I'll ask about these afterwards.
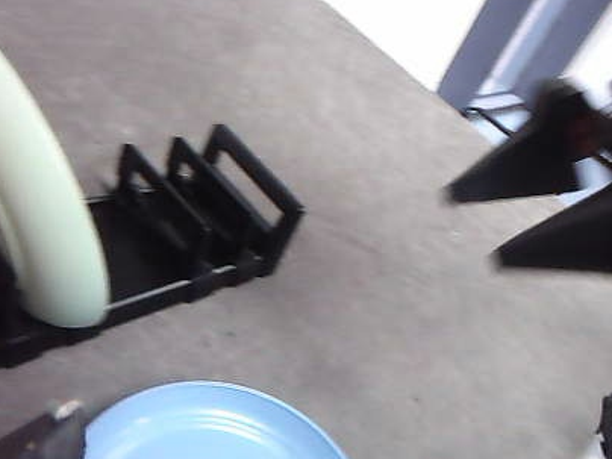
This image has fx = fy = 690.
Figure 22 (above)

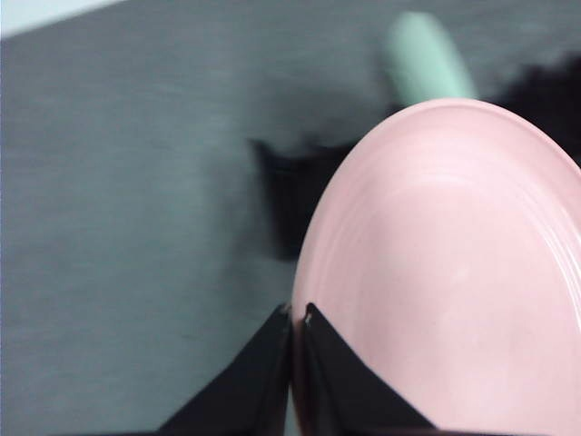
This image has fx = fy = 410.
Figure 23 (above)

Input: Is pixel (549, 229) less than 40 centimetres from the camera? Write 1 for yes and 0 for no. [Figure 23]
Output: 1
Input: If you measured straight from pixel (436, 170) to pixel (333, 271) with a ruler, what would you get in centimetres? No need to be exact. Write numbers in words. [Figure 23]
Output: seven centimetres
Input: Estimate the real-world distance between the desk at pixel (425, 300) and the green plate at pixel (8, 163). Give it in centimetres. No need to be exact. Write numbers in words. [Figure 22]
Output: forty-five centimetres
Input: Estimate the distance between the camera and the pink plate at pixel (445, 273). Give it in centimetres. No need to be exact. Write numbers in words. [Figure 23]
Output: fifteen centimetres
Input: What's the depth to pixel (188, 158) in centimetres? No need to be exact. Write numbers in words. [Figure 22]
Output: fifty-nine centimetres
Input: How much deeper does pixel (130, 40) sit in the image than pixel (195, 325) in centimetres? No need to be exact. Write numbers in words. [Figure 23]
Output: sixteen centimetres
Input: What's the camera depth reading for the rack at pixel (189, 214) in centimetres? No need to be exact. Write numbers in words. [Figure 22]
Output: fifty-three centimetres
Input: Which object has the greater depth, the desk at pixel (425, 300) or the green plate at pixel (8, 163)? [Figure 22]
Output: the desk
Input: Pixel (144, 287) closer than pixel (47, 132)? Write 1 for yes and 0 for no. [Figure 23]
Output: 1
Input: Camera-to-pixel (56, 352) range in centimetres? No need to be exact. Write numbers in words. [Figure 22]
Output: forty-eight centimetres
